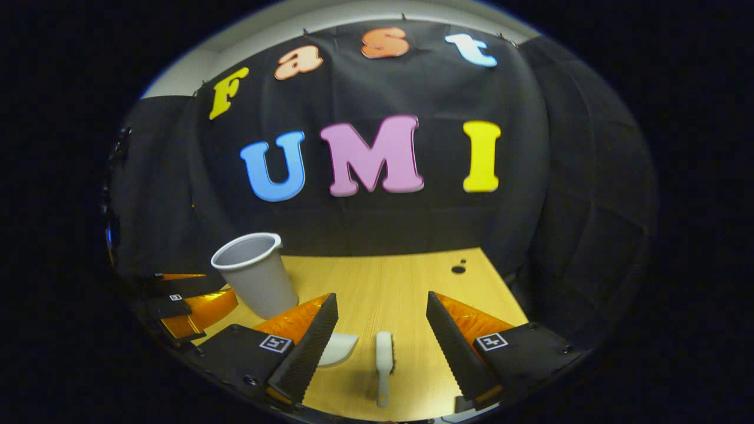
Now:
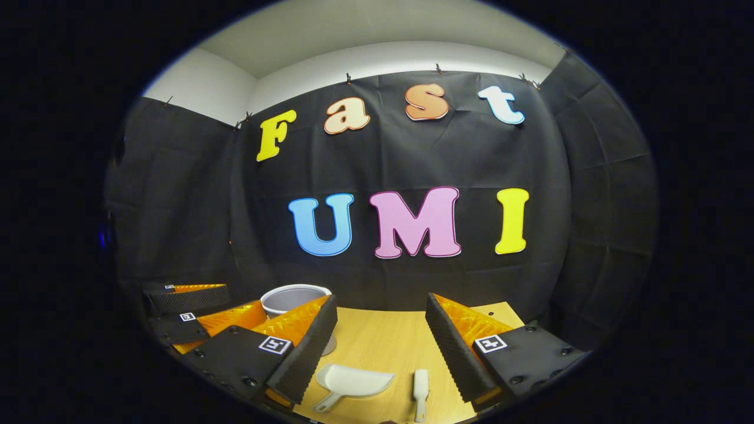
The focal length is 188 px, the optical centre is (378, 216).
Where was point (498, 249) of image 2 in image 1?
[467, 186]
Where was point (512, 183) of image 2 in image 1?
[482, 117]
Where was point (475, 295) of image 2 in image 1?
[443, 236]
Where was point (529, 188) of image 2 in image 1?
[501, 125]
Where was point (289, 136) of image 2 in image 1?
[240, 89]
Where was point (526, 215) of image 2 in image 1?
[498, 153]
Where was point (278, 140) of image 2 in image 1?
[229, 95]
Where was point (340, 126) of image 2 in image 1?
[290, 71]
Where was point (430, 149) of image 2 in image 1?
[386, 81]
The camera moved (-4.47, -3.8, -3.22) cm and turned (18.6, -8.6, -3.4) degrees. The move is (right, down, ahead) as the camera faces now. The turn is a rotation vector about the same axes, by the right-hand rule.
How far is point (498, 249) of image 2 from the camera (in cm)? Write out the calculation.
Match in image 1: (467, 186)
Lens distortion: too large to triangulate
Estimated depth ~ 47.6 cm
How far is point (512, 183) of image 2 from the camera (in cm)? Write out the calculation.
Match in image 1: (482, 117)
Lens distortion: too large to triangulate
Estimated depth ~ 44.2 cm
